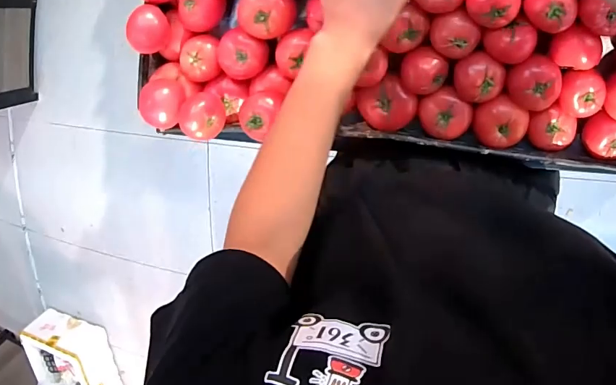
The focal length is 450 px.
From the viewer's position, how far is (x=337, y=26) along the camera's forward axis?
16.42 inches

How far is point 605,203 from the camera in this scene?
1.39 meters

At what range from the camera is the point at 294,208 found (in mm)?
452

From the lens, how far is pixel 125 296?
1890 mm

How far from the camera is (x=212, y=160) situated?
5.279 ft

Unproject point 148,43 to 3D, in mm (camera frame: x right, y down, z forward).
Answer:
(-228, -196, 565)

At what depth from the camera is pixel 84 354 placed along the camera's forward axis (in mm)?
1880

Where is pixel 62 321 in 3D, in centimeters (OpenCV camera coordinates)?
(-129.8, 69.0, 199.3)

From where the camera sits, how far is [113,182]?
1820mm

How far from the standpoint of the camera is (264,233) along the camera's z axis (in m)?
0.45

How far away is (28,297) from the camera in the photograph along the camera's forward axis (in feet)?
7.04
